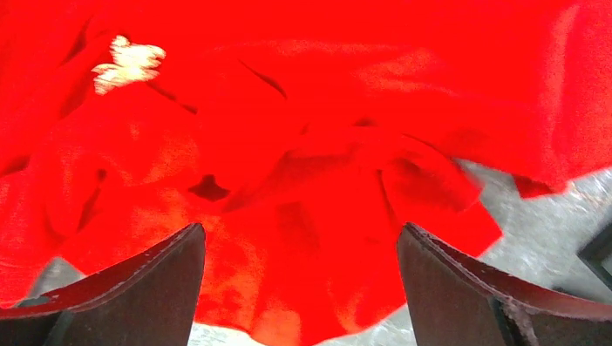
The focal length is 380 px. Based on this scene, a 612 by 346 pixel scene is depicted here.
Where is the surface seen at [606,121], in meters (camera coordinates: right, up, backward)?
(0.167, 0.028, -0.209)

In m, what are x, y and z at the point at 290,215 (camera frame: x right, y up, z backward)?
(-0.009, -0.024, -0.213)

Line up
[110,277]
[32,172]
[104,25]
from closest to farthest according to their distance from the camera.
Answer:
1. [110,277]
2. [32,172]
3. [104,25]

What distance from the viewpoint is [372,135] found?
196mm

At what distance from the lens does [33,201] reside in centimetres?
17.7

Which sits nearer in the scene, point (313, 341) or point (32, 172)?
point (32, 172)

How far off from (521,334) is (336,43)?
0.16 meters

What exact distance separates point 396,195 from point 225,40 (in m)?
0.13

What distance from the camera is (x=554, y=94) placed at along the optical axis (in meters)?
0.21

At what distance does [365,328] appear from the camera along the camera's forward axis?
0.715 ft

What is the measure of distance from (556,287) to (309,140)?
17.0 centimetres

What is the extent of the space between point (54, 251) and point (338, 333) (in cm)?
16.1

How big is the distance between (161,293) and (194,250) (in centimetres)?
3.1

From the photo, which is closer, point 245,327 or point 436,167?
point 436,167

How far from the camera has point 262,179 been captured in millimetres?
199

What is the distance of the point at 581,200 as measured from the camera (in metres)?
0.21

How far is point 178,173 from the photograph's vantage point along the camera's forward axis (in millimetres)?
194

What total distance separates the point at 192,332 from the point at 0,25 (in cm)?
19.3

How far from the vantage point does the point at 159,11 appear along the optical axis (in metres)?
0.20

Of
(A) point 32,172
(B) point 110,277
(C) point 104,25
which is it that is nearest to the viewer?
(B) point 110,277

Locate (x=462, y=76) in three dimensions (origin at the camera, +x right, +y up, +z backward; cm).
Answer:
(8.3, 5.1, -20.1)

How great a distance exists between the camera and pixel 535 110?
0.645ft

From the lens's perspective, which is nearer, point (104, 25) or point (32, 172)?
point (32, 172)
